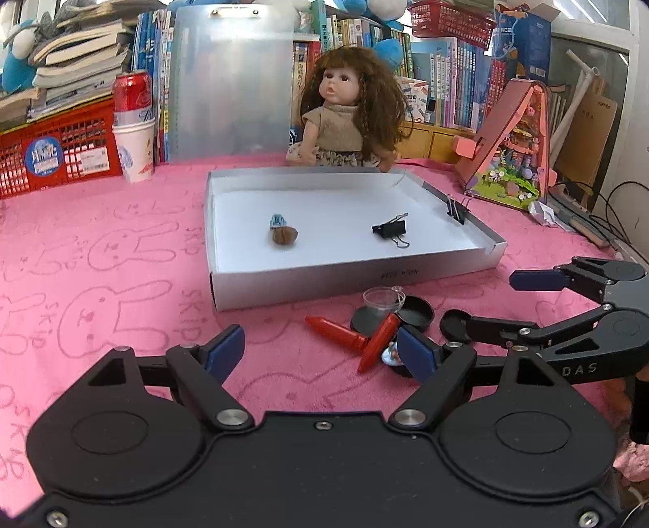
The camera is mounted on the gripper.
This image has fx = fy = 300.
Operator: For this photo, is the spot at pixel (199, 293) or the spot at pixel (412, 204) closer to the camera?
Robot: the spot at pixel (199, 293)
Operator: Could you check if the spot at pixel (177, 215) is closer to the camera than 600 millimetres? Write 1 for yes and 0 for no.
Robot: 1
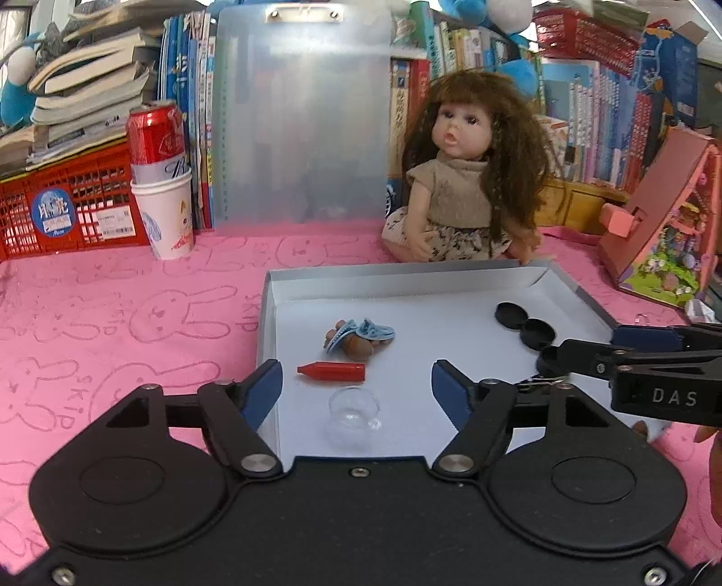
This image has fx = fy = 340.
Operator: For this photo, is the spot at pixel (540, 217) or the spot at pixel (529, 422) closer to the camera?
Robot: the spot at pixel (529, 422)
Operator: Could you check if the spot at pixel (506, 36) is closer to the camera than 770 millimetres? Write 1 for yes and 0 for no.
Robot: 1
